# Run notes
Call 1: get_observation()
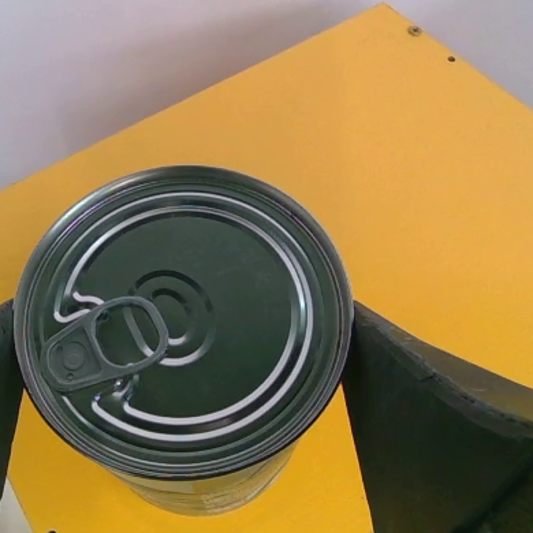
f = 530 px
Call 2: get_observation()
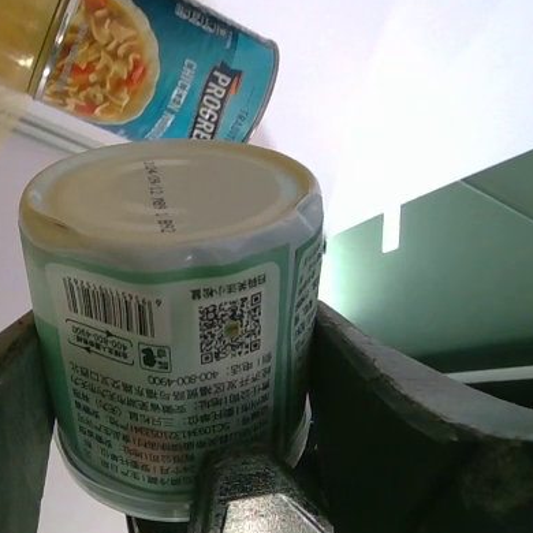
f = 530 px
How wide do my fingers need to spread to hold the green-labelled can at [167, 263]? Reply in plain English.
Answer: I'd put it at 5.7 centimetres.
